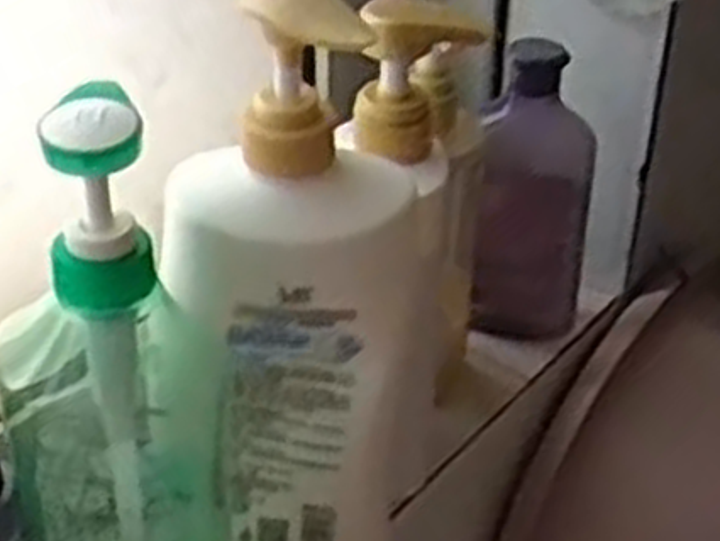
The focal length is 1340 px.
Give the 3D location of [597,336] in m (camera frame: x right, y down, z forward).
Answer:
(0.142, 0.039, 0.792)

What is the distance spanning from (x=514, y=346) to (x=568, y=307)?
0.039 metres

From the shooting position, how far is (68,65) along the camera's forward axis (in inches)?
21.71

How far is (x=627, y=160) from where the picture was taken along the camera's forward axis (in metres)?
0.774

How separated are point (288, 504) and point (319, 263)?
0.430 ft

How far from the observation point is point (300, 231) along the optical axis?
49.9 cm

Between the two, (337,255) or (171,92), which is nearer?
(337,255)

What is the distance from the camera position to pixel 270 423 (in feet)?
1.875

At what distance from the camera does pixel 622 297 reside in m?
0.812

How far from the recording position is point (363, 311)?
53.0 cm

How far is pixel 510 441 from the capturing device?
2.439 feet

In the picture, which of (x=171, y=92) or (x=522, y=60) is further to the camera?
(x=522, y=60)

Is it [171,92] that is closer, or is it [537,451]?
[171,92]

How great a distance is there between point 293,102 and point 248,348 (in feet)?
0.349

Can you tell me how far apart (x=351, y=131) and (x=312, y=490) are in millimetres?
157

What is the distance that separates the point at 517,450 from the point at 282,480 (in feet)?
0.686

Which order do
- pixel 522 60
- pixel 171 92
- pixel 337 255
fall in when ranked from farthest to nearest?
pixel 522 60
pixel 171 92
pixel 337 255

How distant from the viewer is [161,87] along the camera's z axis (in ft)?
1.910

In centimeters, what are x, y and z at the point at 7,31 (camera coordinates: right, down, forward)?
(-13.2, -9.0, 51.5)

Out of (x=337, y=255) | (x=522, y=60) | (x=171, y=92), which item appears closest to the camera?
(x=337, y=255)

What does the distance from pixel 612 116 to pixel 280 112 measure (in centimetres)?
32.0

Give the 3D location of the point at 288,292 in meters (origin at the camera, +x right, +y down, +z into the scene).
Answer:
(-0.027, 0.009, 0.517)

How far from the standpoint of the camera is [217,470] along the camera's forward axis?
1.846 feet
